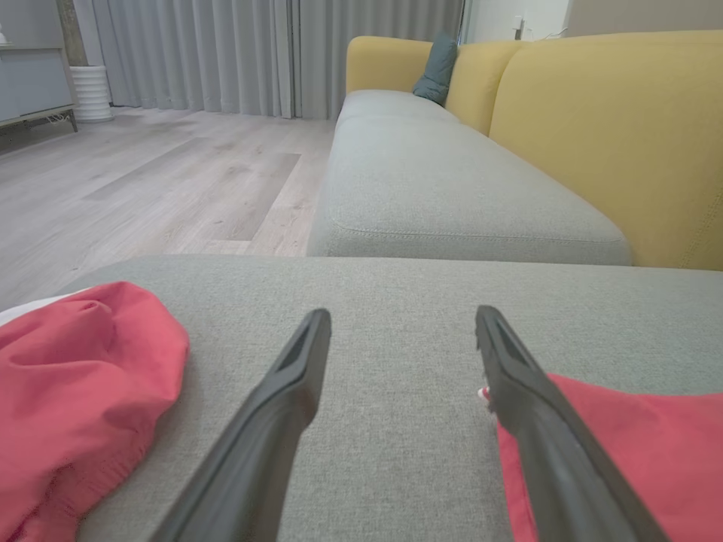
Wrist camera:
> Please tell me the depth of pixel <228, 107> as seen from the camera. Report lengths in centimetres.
350.7 cm
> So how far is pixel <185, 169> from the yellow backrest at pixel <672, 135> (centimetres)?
196.8 cm
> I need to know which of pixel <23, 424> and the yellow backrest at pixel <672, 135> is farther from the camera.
The yellow backrest at pixel <672, 135>
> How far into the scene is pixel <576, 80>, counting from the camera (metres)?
0.876 m
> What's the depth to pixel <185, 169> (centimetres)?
193.2 cm
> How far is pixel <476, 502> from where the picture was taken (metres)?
0.172 m
